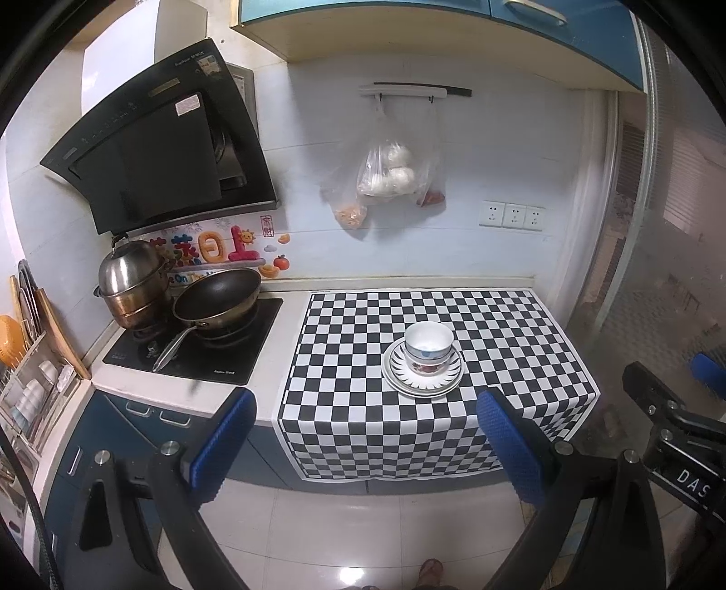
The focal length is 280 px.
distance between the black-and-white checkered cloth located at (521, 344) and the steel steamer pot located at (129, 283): 54 inches
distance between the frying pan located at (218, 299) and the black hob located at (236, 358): 10 inches
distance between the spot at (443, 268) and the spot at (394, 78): 28 inches
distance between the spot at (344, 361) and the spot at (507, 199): 31 inches
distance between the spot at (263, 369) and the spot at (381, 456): 17 inches
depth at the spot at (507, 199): 34 inches
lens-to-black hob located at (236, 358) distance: 32 inches
